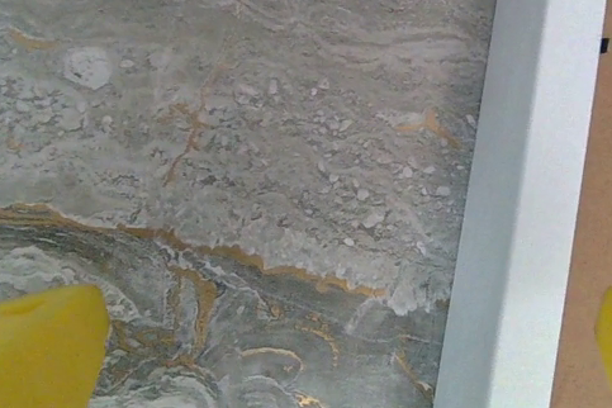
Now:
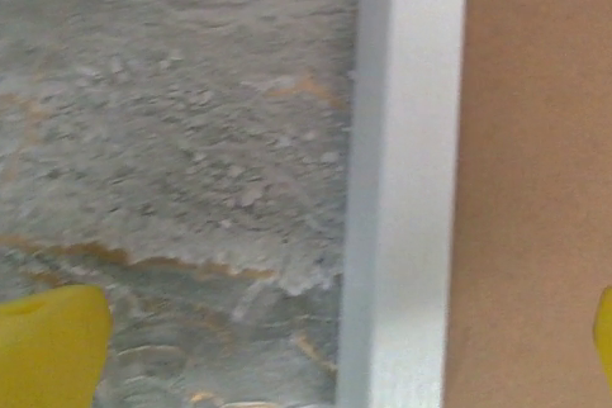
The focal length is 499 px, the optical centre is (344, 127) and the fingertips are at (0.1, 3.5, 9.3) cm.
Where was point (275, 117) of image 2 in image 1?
[401, 149]
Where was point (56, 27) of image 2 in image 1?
[227, 48]
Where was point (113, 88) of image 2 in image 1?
[268, 108]
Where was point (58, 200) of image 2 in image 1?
[210, 204]
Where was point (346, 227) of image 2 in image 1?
[456, 254]
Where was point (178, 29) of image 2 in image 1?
[328, 61]
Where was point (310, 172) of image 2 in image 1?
[425, 203]
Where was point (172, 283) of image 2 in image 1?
[297, 291]
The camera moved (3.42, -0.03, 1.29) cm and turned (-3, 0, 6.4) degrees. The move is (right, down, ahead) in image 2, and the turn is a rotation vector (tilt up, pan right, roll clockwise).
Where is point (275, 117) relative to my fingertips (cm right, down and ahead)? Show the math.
Match in image 1: (401, 149)
Lens distortion: small
Without the rotation = (401, 149) rotated by (3, 0, -6.4) degrees = (402, 116)
Parallax in x = 402 - 275 = 127 px
Pixels from centre = 402 - 344 = 58 px
Depth = (focal length × move right - pixels from centre × move ahead) / parallax = (499 × 3.42 - 58 × 1.29) / 127 = (1706.58 - 74.82) / 127 = 1631.76 / 127 = 12.8 cm
Right of the camera = (x - centre x) × depth / focal length = (275 - 344) × 12.8 / 499 = -1.8 cm
Down from the camera = (y - centre y) × depth / focal length = (117 - 127) × 12.8 / 499 = -0.3 cm
Offset = (right, down, depth) - fingertips = (-1.8, -0.3, 12.8) - (0.1, 3.5, 9.3) = (-1.9, -3.8, 3.5) cm
Between the fingers? no
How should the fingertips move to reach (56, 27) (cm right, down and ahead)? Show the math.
Match in image 1: (227, 48)
Lens distortion: small
Without the rotation = (227, 48) rotated by (3, 0, -6.4) degrees = (216, 35)
Parallax in x = 216 - 56 = 160 px
Pixels from centre = 216 - 344 = -128 px
Depth = (focal length × move right - pixels from centre × move ahead) / parallax = (499 × 3.42 - (-128) × 1.29) / 160 = (1706.58 - (-165.12)) / 160 = 1871.7 / 160 = 11.7 cm
Right of the camera = (x - centre x) × depth / focal length = (56 - 344) × 11.7 / 499 = -6.8 cm
Down from the camera = (y - centre y) × depth / focal length = (27 - 127) × 11.7 / 499 = -2.3 cm
Offset = (right, down, depth) - fingertips = (-6.8, -2.3, 11.7) - (0.1, 3.5, 9.3) = (-6.9, -5.8, 2.4) cm
Between the fingers? no
